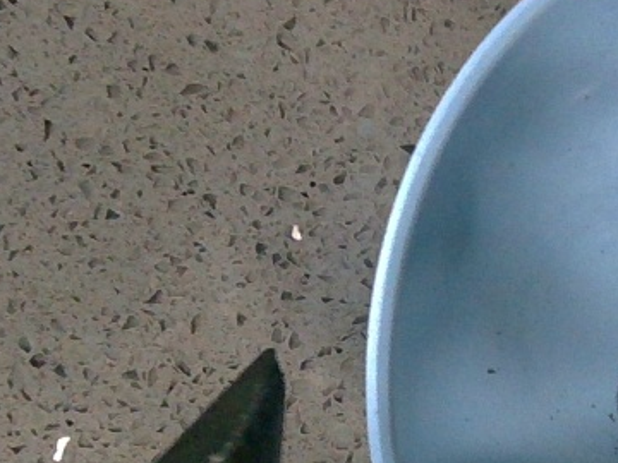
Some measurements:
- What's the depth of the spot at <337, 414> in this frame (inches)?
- 5.3 in.
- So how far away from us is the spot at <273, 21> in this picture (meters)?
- 0.140 m.
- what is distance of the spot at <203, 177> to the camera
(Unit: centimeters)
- 13.7 cm.
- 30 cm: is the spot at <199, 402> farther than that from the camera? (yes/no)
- No.
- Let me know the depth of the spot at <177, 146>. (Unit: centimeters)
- 13.7 cm.
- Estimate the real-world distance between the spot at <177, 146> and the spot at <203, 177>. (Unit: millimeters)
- 8 mm.
